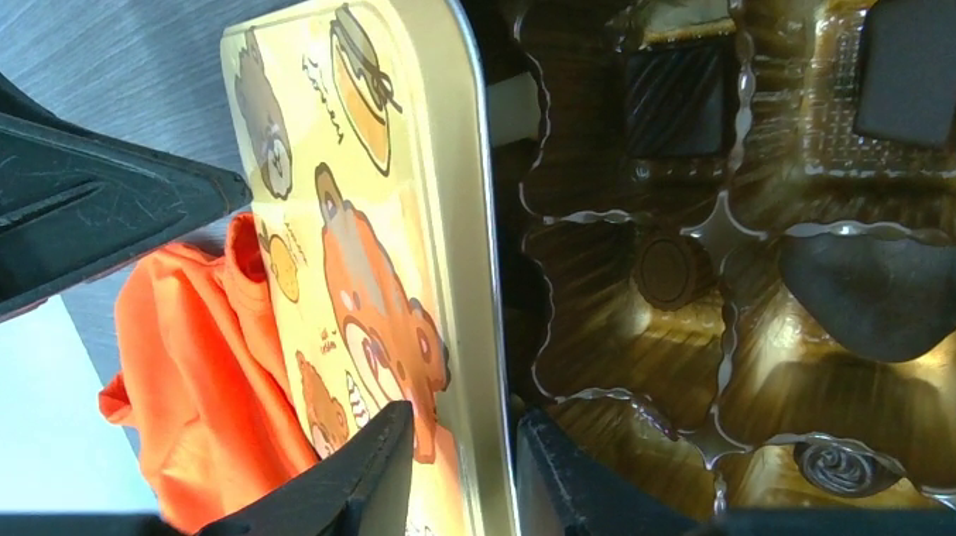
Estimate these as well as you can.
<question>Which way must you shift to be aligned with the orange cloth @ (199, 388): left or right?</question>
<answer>Left</answer>
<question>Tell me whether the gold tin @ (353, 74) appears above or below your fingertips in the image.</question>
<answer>Above</answer>
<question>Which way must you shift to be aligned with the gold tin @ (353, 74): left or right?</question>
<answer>Left</answer>
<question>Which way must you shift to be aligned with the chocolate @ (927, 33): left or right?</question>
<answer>Right</answer>
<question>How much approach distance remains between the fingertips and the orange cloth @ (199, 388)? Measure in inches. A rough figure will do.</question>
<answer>4 inches</answer>
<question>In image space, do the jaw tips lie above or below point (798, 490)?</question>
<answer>Above</answer>
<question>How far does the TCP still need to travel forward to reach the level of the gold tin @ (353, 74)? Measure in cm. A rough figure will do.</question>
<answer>4 centimetres</answer>
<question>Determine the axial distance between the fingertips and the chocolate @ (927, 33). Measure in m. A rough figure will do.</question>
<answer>0.02 metres</answer>
